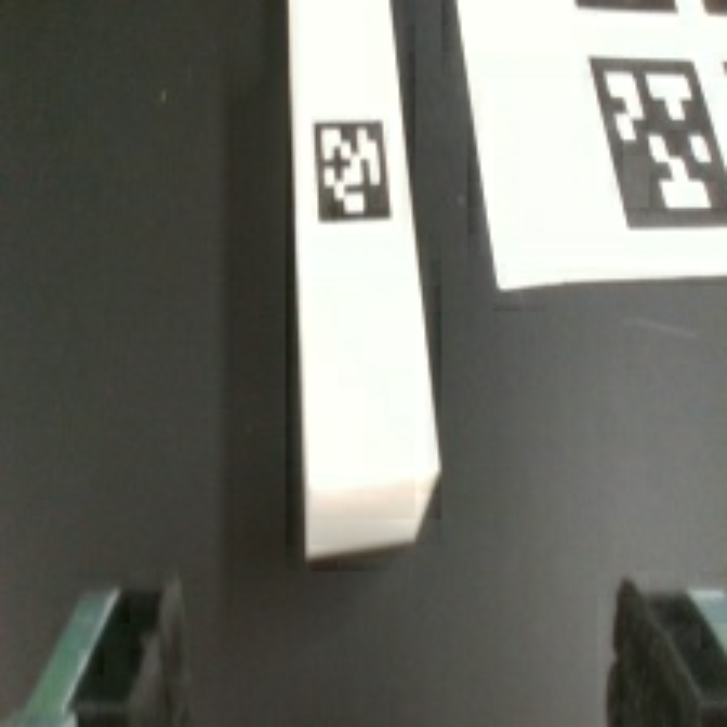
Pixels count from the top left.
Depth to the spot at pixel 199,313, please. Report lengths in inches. ~6.1 in
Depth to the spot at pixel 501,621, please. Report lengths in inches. ~5.5 in
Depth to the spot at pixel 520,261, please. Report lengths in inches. ~6.8 in
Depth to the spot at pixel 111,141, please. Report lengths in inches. ~6.6 in
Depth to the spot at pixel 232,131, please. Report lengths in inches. ~6.9 in
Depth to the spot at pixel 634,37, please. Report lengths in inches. ~8.3 in
